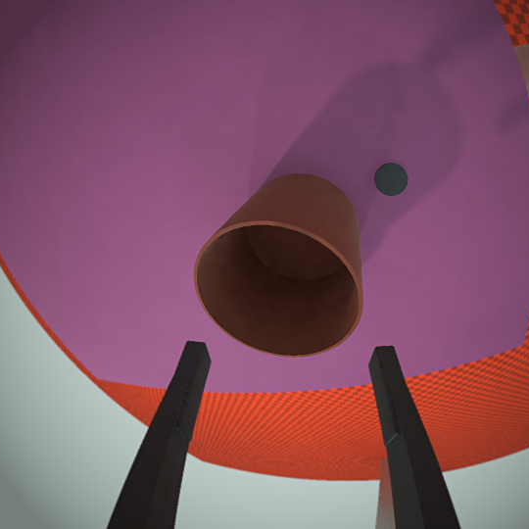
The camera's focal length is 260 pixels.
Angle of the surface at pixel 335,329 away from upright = 0°
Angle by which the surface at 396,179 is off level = 0°
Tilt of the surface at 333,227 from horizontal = 90°
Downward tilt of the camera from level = 53°
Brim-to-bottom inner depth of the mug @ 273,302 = 7.9 cm
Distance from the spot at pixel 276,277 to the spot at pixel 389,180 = 11.6 cm
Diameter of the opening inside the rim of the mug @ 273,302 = 8.5 cm
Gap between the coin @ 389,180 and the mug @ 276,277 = 2.1 cm
